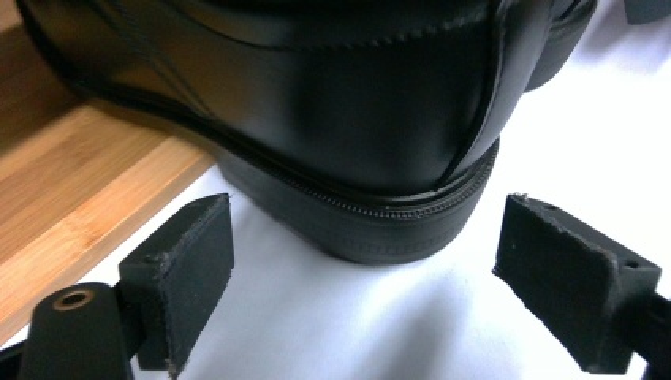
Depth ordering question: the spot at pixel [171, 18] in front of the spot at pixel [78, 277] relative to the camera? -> Yes
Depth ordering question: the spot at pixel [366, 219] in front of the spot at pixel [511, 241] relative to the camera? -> No
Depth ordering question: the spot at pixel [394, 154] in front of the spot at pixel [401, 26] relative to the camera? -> No
